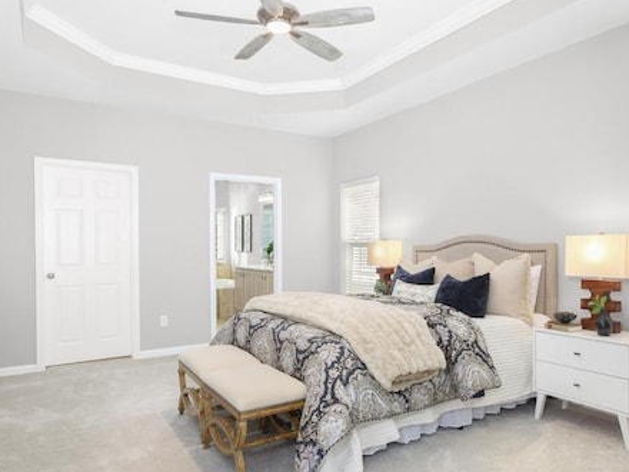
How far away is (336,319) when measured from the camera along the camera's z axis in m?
2.83

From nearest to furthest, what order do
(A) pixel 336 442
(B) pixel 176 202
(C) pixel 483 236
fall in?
(A) pixel 336 442
(C) pixel 483 236
(B) pixel 176 202

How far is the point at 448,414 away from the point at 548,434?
63 cm

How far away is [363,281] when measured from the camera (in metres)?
5.94

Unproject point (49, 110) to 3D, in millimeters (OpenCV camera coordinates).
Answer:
(-2611, -1233, 4821)

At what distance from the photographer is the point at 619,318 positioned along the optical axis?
3173 millimetres

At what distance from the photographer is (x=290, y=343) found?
9.28 feet

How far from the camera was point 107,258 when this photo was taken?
5.10 meters

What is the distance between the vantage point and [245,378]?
2586 millimetres

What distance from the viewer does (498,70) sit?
405 centimetres

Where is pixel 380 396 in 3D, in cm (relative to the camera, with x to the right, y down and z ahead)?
(37, 88, 256)

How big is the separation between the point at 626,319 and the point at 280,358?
2.36 meters

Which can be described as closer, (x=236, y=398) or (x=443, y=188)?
(x=236, y=398)

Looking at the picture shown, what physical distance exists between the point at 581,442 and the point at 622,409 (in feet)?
1.05

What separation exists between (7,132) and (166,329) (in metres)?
2.49

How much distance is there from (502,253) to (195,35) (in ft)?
10.5

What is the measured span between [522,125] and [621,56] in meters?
0.86

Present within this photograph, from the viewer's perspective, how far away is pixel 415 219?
504 centimetres

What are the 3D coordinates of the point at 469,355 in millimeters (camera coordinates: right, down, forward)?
(998, 766, 2976)

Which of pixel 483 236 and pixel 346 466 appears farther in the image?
pixel 483 236

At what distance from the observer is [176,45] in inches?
168

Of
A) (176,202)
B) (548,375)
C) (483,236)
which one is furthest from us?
(176,202)

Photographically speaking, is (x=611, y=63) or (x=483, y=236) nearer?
(x=611, y=63)
